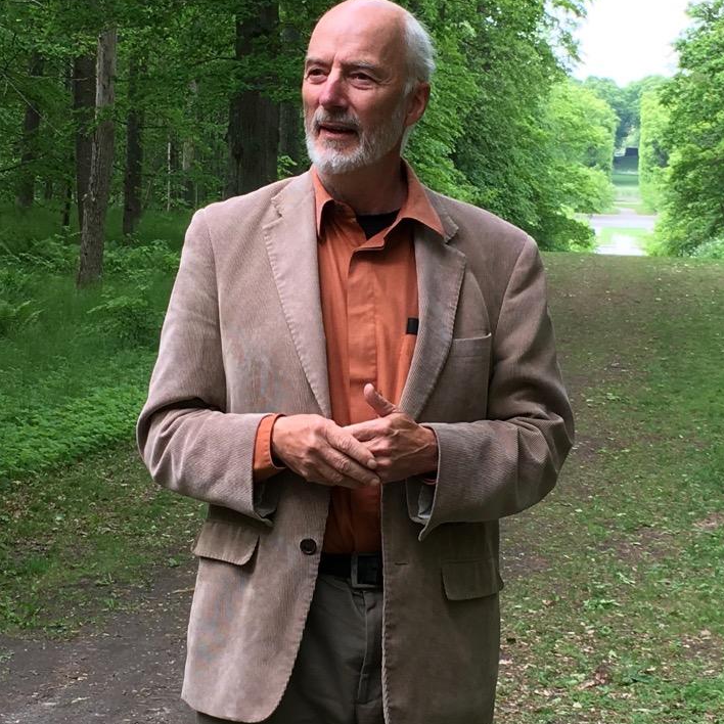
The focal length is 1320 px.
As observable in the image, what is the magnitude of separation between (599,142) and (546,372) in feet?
182

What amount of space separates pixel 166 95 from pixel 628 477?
786 cm

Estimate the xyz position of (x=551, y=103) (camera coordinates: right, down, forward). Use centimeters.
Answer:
(608, -827, 4237)

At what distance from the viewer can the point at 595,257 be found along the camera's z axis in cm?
2605

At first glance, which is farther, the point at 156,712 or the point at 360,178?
the point at 156,712

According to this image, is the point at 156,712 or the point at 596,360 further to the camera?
the point at 596,360

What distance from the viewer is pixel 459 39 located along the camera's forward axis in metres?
25.2

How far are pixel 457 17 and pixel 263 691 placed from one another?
76.4ft

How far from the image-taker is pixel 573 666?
21.3ft

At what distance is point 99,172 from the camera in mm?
17256

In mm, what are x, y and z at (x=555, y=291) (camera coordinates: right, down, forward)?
(3021, -1091, 20588)

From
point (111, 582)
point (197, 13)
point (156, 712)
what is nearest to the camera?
point (156, 712)

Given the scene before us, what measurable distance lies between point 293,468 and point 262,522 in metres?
0.17

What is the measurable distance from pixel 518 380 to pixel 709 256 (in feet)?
117

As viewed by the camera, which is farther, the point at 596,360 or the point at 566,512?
the point at 596,360

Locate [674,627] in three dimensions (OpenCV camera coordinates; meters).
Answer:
(1.68, 1.42, 7.07)

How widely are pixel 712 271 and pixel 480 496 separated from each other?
901 inches

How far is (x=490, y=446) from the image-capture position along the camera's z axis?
7.90 feet

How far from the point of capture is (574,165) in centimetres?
4410

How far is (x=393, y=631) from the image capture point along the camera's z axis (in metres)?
2.38

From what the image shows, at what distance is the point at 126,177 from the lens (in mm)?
24053

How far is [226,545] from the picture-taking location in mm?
2450

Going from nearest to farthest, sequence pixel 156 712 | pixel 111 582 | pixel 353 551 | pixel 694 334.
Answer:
1. pixel 353 551
2. pixel 156 712
3. pixel 111 582
4. pixel 694 334
